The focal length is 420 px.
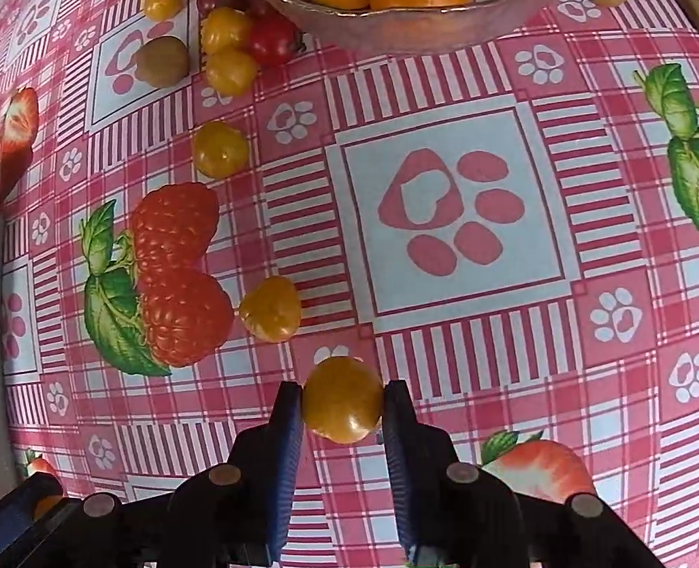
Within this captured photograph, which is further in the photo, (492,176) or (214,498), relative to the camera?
(492,176)

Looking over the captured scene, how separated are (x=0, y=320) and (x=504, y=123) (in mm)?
287

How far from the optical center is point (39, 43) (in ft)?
0.68

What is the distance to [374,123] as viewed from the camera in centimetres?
14.4

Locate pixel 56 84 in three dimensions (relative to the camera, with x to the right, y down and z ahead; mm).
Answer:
(-185, -128, 196)

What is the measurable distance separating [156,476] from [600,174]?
216 millimetres

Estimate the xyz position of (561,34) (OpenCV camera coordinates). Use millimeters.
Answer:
(84, -98, 128)

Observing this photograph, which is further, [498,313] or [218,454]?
[218,454]

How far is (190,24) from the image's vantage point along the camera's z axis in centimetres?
17.0

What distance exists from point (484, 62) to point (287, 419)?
0.14 meters

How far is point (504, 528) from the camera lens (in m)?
0.06

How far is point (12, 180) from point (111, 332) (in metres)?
0.14

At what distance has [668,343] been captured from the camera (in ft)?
0.38

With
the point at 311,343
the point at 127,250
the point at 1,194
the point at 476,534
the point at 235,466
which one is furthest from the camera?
the point at 1,194

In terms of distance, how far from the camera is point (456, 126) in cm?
13.7

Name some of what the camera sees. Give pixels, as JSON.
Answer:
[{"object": "glass bowl", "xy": [418, 19]}]

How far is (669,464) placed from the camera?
0.362ft

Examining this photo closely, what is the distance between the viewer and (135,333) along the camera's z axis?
0.539ft
